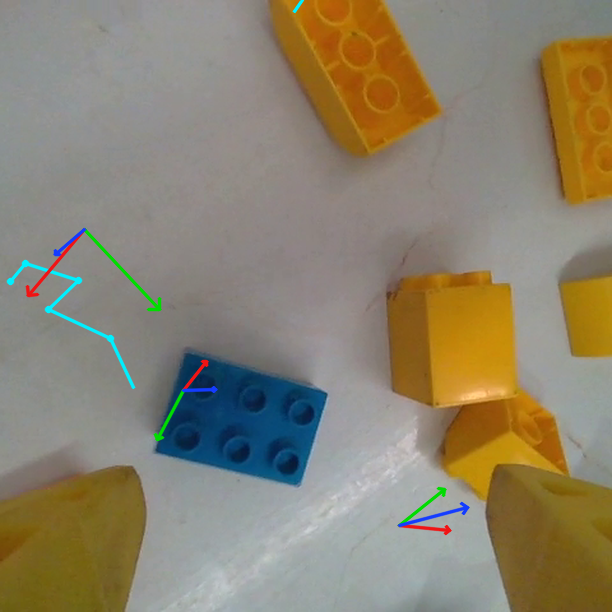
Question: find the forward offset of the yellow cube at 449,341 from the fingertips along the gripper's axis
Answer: Roughly 0.071 m

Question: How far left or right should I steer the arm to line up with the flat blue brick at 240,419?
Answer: Left 0.023 m

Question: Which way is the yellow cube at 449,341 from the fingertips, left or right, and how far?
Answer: Right 0.044 m

